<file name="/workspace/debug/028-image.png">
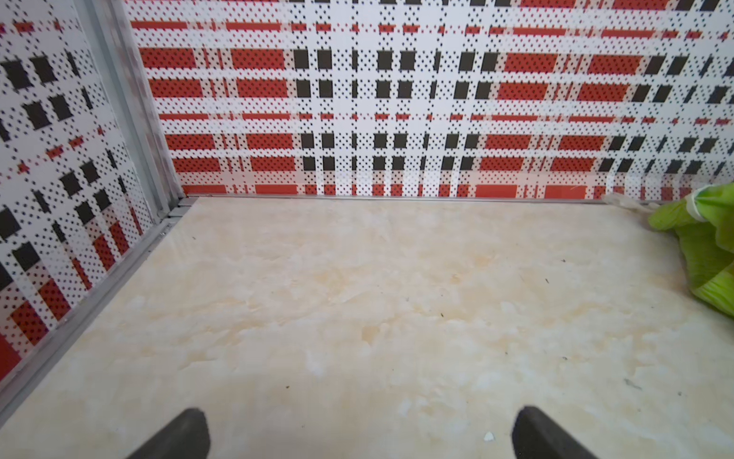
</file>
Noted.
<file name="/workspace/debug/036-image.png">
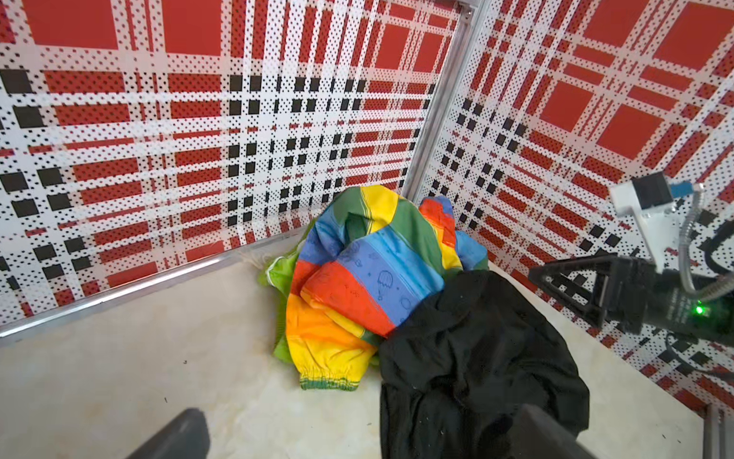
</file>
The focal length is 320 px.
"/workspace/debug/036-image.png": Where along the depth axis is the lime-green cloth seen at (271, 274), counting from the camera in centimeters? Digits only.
48.3
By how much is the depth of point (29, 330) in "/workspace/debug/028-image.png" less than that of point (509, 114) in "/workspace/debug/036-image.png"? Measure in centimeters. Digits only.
41.4
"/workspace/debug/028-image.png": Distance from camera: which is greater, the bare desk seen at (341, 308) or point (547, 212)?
point (547, 212)
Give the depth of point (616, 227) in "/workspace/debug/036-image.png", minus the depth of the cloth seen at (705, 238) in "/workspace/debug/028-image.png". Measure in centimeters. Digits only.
26.5
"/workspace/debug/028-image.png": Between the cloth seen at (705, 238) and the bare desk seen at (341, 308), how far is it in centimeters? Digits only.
41.3
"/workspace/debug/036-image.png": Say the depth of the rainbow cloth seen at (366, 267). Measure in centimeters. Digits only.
43.1
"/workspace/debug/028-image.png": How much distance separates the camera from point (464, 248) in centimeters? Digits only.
38.1
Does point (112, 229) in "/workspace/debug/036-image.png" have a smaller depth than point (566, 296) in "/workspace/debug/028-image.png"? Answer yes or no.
No.
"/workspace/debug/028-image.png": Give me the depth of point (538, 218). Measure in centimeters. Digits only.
44.4
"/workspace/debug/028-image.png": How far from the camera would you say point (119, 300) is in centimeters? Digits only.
29.7
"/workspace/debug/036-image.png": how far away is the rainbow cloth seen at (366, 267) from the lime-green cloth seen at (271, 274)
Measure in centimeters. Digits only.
15.5
